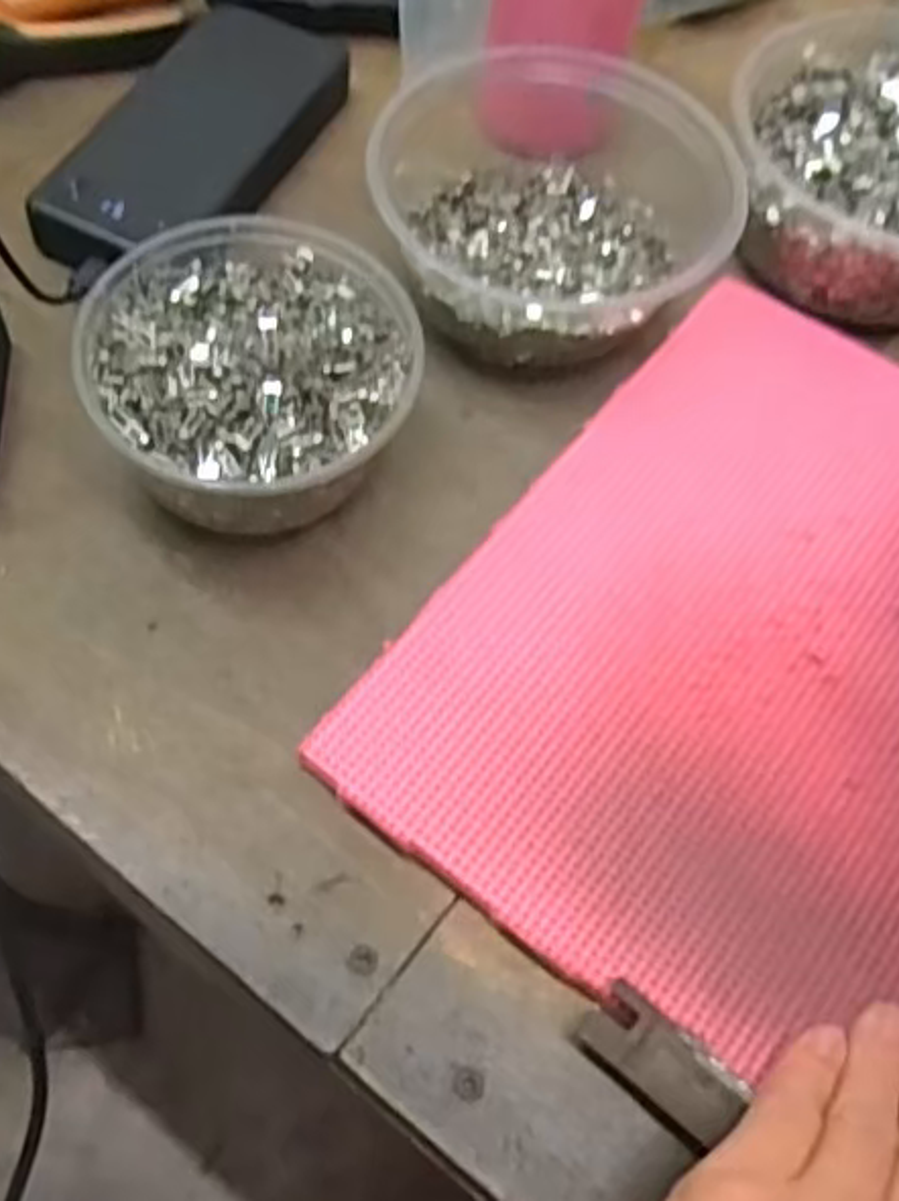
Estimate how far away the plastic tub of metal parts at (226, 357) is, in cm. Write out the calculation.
Endpoints: (72, 376), (424, 376)
True span ≈ 12.6 cm
Apparent span = 424 − 72 = 352 px
Focal length ≈ 1140 px
Depth = focal length × true span ÷ apparent span = 1140 × 12.6 ÷ 352 = 40.8 cm
